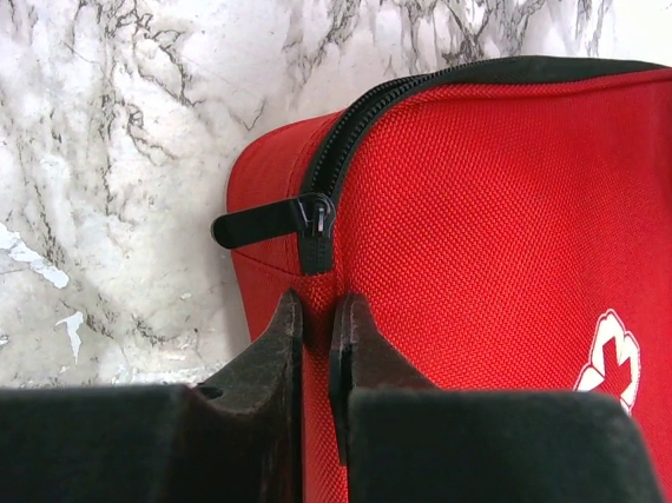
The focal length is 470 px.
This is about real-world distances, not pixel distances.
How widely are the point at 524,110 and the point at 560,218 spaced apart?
0.141 ft

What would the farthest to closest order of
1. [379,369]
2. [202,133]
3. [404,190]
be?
1. [202,133]
2. [404,190]
3. [379,369]

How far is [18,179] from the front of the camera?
0.565ft

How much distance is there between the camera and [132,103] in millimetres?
187

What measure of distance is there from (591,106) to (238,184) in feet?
0.476

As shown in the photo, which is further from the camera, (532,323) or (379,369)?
(532,323)

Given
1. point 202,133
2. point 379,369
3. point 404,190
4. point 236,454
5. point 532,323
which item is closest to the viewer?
point 236,454

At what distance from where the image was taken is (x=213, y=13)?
197 mm

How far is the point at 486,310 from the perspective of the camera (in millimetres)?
158

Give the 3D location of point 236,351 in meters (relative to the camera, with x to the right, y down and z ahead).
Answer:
(-0.046, 0.047, 0.218)

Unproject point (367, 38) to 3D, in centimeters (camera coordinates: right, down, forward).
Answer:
(1.6, -10.8, 23.2)

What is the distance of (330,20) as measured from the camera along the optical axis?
0.222m

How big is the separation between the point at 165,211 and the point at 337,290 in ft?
0.315

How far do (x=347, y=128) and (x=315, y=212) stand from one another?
27 mm

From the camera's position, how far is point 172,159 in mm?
196

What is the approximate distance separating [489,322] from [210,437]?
13.9cm

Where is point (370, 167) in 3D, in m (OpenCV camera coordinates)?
(0.010, -0.025, 0.139)

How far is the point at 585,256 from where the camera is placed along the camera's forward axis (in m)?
0.180

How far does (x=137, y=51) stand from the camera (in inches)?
7.30

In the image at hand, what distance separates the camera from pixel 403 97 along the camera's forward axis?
0.458 feet

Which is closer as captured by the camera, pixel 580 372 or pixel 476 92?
pixel 476 92

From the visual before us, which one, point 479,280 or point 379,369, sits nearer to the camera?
point 379,369
